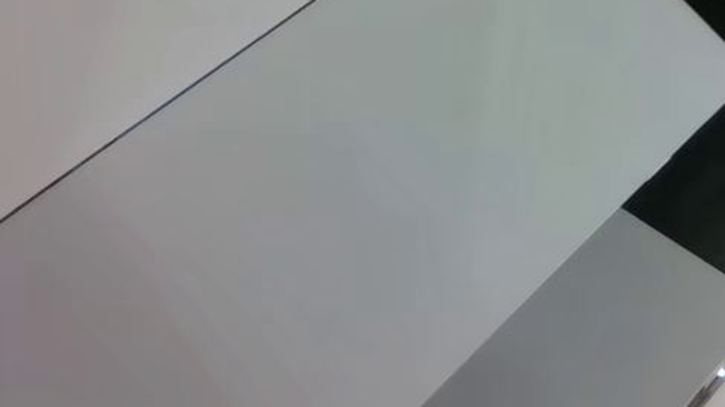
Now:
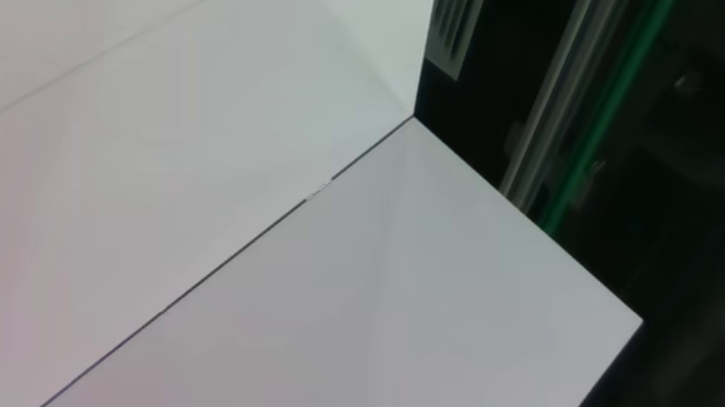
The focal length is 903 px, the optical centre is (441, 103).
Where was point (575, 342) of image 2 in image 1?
[683, 87]
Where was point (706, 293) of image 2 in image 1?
out of view
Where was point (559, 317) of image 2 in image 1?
[668, 61]
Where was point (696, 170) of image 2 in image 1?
out of view
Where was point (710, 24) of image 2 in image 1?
out of view
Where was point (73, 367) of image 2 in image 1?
[195, 70]
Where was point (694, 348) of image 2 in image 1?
out of view
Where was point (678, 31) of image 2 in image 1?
out of view
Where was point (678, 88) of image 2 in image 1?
out of view
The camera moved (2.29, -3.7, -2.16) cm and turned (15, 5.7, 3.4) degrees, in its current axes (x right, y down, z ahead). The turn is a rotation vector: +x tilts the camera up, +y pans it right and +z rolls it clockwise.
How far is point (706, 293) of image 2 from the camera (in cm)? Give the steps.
Match in image 1: out of view, so can't triangulate
Estimated depth: about 317.9 cm
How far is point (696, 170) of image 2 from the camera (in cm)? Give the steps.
Match in image 1: out of view, so can't triangulate
Estimated depth: about 288.9 cm
